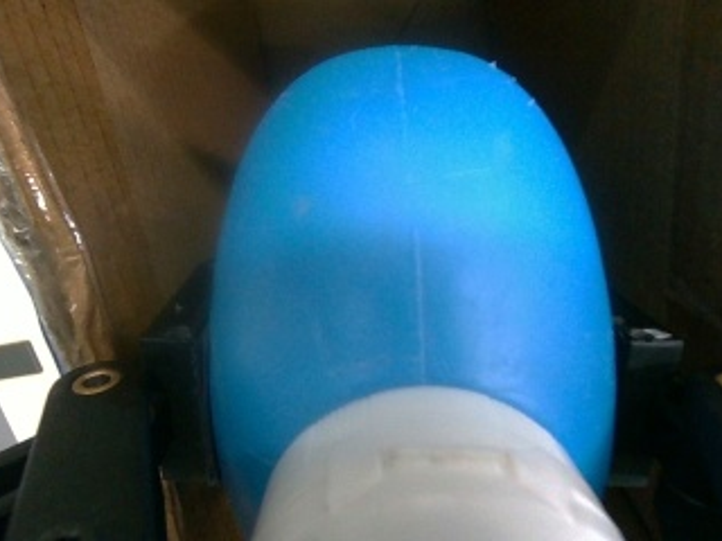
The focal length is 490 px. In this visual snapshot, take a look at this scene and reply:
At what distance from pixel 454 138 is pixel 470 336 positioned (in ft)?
0.093

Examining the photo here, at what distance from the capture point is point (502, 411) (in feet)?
0.213

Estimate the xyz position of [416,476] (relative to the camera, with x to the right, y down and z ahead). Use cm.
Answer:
(0.6, 2.3, 5.4)

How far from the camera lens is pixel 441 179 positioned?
69mm

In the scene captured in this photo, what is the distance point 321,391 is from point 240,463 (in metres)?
0.019

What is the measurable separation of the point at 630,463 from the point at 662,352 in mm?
19

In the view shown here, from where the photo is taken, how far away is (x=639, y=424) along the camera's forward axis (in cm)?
8.1

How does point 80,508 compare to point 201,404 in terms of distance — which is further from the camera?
point 201,404

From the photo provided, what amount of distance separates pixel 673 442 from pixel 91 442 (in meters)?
0.082

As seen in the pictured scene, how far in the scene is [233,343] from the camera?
0.073 meters

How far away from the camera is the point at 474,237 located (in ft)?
0.224

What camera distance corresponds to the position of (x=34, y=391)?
27.7 centimetres

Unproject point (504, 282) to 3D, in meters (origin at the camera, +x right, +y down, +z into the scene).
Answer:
(0.020, 0.002, 0.069)

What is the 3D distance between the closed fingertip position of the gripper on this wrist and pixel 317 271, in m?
0.047

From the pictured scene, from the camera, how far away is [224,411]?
0.245 ft

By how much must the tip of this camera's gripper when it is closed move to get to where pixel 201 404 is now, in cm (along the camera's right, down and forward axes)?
(-3.0, 1.4, -3.6)

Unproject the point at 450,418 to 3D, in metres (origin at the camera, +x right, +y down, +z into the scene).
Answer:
(0.011, 0.018, 0.062)

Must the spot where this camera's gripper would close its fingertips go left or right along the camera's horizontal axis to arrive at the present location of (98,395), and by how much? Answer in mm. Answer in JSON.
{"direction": "left", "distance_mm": 42}

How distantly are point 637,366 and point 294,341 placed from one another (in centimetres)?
5.4

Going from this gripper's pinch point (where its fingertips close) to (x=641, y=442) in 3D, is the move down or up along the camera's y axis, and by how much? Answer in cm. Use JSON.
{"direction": "down", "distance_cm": 2.0}

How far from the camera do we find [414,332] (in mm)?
67

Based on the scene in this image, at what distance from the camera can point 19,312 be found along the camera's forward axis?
0.853 feet

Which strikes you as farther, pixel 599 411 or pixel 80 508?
pixel 599 411

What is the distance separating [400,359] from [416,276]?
0.011 meters
